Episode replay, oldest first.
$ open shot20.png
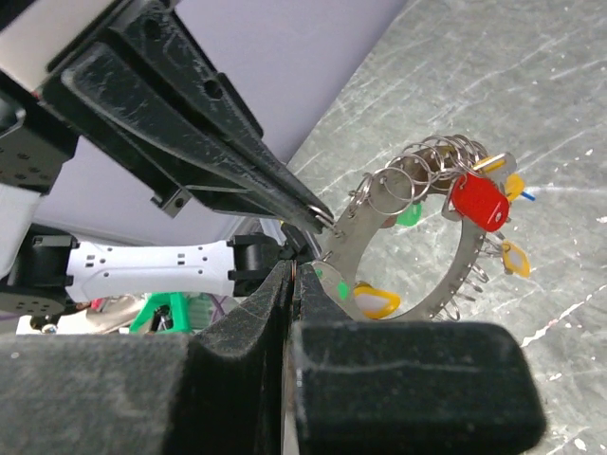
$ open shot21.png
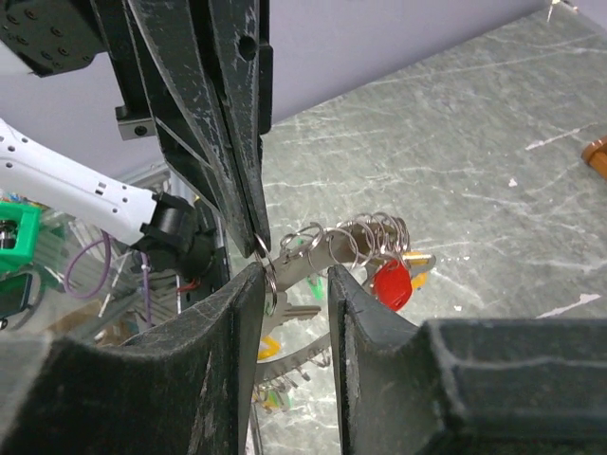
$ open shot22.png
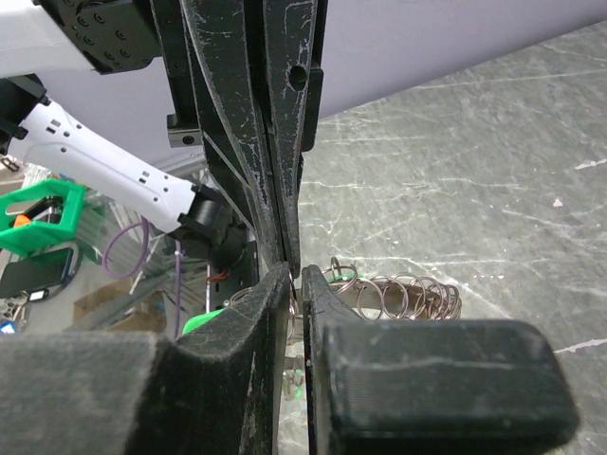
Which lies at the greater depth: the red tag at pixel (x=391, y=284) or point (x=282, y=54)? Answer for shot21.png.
point (x=282, y=54)

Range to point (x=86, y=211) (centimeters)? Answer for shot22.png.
81

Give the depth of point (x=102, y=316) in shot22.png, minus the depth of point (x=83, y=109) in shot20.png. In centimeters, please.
49

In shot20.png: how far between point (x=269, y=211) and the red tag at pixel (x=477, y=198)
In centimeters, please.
11

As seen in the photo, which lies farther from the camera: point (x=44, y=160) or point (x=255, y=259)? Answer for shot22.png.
point (x=255, y=259)

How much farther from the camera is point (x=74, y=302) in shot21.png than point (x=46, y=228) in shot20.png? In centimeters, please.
22

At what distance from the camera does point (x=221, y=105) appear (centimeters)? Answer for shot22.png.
14

